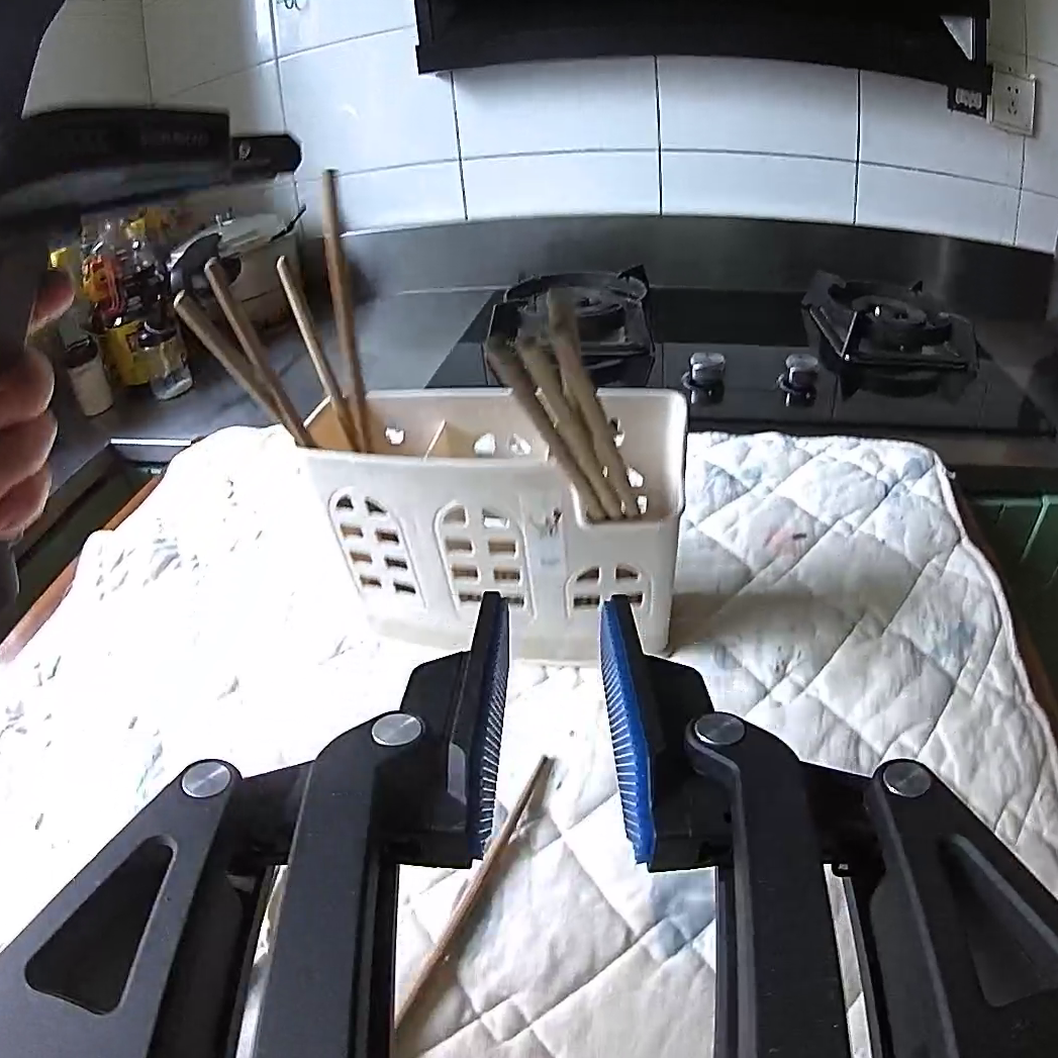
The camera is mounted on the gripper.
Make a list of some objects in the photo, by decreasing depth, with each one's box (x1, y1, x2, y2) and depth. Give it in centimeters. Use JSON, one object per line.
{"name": "glass jar", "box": [138, 325, 193, 401], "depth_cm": 76.9}
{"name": "black gas stove", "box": [429, 269, 1054, 436], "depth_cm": 70.1}
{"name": "white wall socket", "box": [988, 67, 1037, 136], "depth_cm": 69.9}
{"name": "white plastic basket", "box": [299, 389, 686, 664], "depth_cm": 28.9}
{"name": "wooden chopstick", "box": [203, 257, 315, 448], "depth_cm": 27.3}
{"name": "wooden chopstick", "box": [173, 292, 312, 447], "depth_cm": 24.4}
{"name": "wooden chopstick", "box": [484, 336, 607, 522], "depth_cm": 19.7}
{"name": "wooden chopstick", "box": [515, 341, 624, 518], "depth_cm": 19.3}
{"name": "wooden chopstick", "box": [548, 291, 641, 518], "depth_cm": 19.0}

